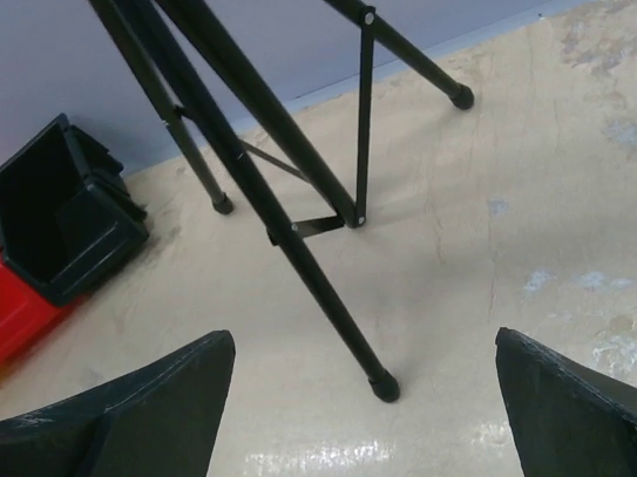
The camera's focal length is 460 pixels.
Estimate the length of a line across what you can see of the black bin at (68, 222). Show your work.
Physical size ≈ 15.6 cm
Edges: (6, 264), (119, 164)
Size in the image = √((119 - 6)² + (264 - 164)²) = 151 px
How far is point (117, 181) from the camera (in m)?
0.492
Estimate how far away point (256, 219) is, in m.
0.452
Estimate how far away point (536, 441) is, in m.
0.114
